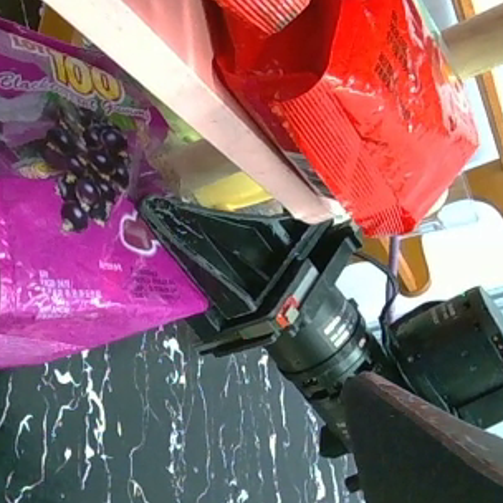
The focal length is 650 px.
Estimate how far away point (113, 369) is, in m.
0.46
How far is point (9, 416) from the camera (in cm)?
36.1
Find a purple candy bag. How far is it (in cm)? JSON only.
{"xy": [48, 265], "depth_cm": 27.1}
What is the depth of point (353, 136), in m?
0.21
